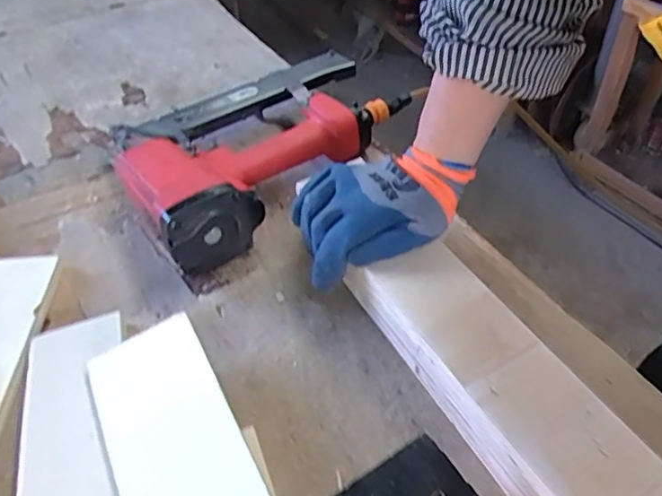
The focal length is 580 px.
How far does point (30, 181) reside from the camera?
2.294ft

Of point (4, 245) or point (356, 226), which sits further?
point (4, 245)

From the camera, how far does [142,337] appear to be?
19.12 inches

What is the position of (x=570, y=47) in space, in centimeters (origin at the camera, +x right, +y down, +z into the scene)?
(18.3, -15.4, 42.4)

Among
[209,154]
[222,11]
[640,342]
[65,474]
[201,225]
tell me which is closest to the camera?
[65,474]

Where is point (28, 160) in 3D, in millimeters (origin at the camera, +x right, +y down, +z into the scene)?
(-357, -105, 732)

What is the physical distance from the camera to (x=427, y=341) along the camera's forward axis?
0.41 m

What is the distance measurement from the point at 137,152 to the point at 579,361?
1.535ft

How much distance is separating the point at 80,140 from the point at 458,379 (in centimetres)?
58.0

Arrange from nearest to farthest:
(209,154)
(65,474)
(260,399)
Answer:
(65,474), (260,399), (209,154)

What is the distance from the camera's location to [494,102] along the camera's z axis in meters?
0.45

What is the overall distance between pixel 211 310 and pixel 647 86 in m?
1.42

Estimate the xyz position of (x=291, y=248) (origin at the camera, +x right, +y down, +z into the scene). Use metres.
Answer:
(-0.037, 0.001, 0.574)

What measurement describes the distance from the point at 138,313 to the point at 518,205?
3.774ft

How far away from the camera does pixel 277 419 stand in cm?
45.5

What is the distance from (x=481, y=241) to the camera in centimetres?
57.9

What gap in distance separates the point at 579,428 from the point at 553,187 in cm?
123.6

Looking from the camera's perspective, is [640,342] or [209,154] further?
[640,342]

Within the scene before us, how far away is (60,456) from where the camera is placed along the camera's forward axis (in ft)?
1.39

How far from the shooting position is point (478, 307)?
43.2 cm

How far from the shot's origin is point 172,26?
93.6cm

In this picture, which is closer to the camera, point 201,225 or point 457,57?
point 457,57

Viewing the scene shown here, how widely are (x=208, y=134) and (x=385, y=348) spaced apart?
0.34 metres
